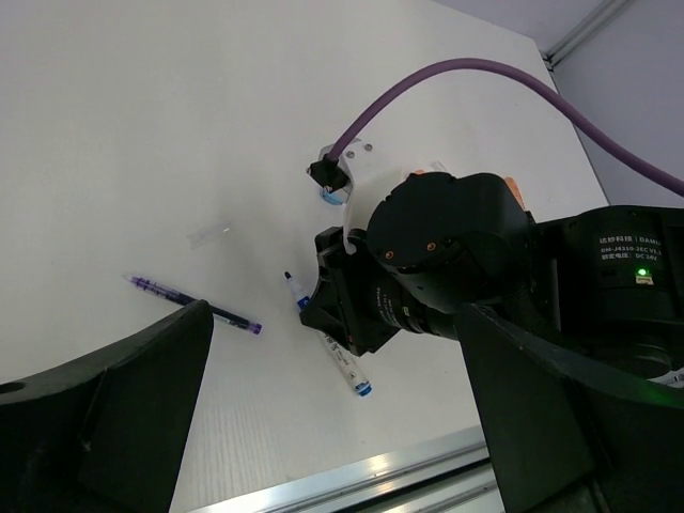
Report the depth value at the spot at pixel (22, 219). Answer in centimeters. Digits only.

32.5

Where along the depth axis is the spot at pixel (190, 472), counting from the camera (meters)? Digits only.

0.313

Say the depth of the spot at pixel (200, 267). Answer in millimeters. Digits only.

376

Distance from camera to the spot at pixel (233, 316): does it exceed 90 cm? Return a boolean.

false

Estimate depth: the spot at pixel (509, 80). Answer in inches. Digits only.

30.4

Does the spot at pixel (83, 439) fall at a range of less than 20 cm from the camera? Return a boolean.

true

